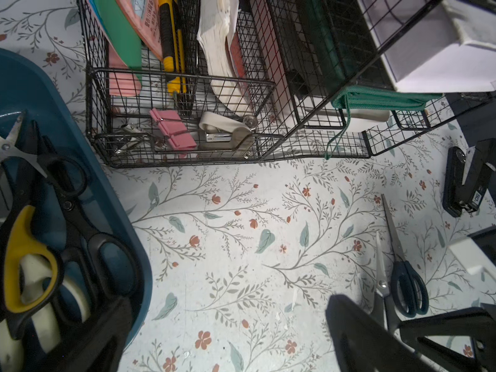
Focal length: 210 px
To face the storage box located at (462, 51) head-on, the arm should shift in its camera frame up.
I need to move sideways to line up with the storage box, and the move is one hundred sixty-four millimetres to the right.
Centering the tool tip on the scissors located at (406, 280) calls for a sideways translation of two hundred fifty-nine millimetres to the right.
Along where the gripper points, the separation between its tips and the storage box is one hundred six millimetres.
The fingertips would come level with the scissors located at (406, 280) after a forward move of one hundred forty-nine millimetres.
